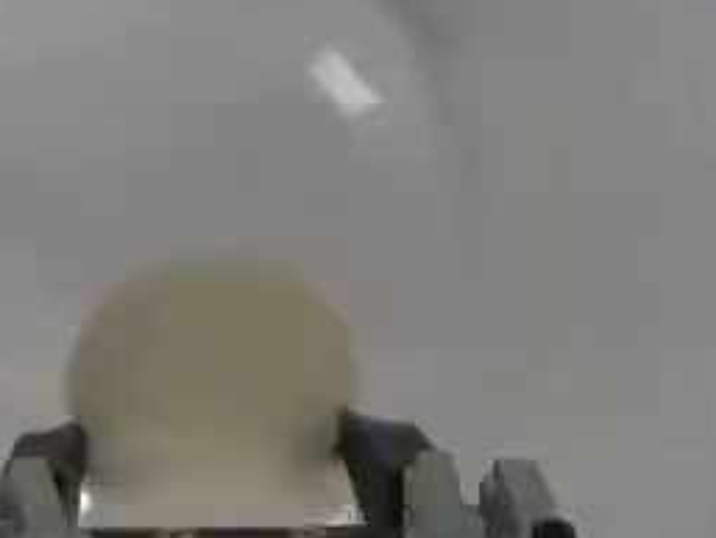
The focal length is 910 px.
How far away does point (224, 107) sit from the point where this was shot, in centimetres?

Estimated at 34.5 cm.

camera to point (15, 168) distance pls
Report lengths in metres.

Depth: 0.310 m.

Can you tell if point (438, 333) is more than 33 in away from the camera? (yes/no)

no

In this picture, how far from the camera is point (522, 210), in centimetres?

It's roughly 41.8 cm from the lens.

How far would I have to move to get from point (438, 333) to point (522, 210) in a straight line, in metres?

0.071 m or so.

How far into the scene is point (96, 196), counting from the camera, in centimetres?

Around 32.5 cm.

